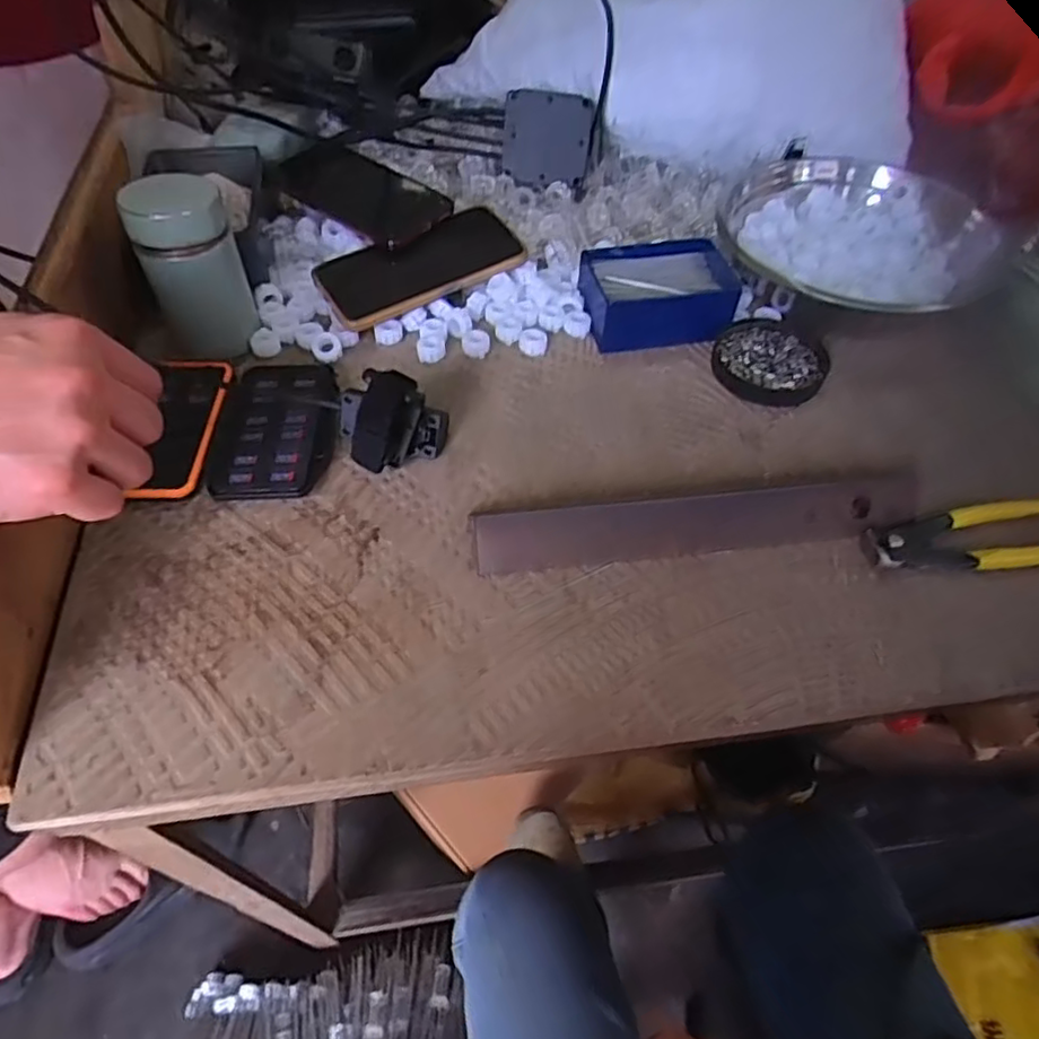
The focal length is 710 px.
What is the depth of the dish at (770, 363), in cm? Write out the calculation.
Edges: (710, 362), (830, 362)
True span ~ 9.4 cm
Span in the image = 830 - 710 = 120 px
Depth = focal length * true span / span in the image = 710 * 9.4 / 120 = 55.6 cm
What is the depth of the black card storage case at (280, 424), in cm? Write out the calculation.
Edges: (270, 364), (270, 500)
True span ~ 9.5 cm
Span in the image = 500 - 364 = 136 px
Depth = focal length * true span / span in the image = 710 * 9.5 / 136 = 49.6 cm
